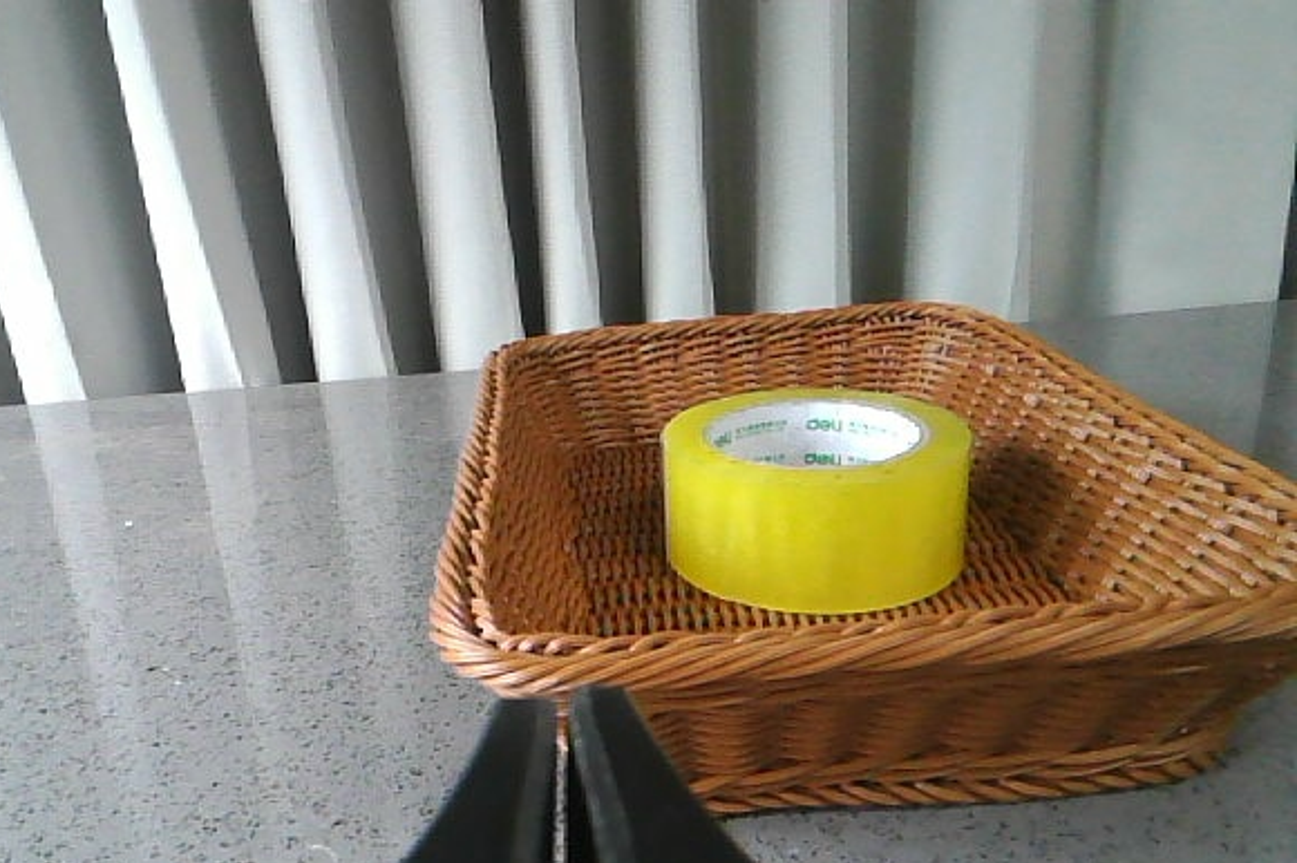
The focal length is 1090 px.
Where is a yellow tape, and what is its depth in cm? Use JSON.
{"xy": [817, 501], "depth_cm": 36.1}
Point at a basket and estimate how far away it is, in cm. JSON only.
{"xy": [1121, 609], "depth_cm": 26.8}
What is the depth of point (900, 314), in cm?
55.2
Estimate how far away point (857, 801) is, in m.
0.298
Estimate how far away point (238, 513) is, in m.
0.544
